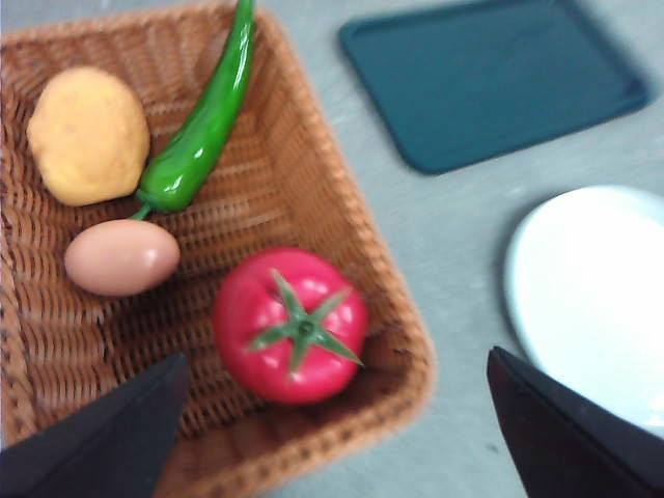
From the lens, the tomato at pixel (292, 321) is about 225 millimeters away.
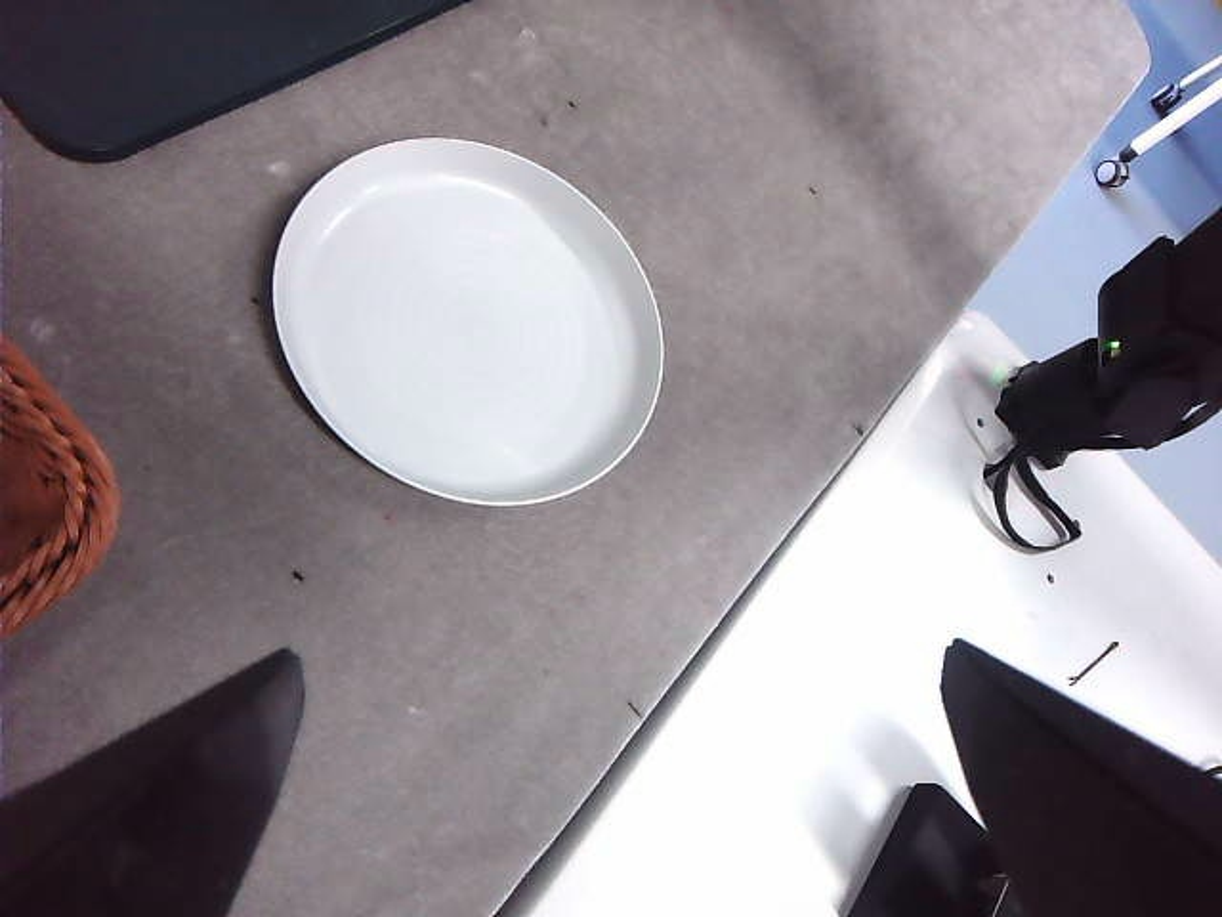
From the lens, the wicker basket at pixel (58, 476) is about 274 millimeters away.
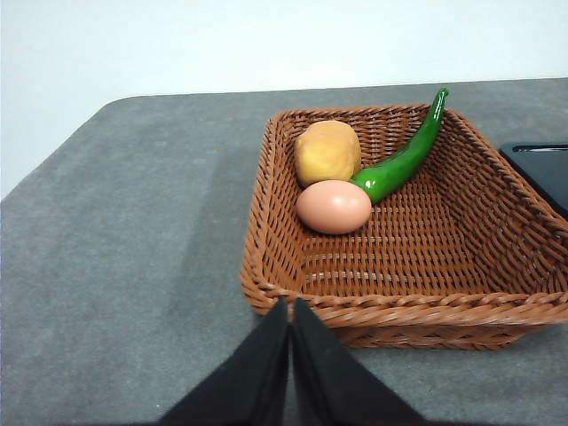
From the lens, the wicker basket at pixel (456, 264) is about 300 millimeters away.
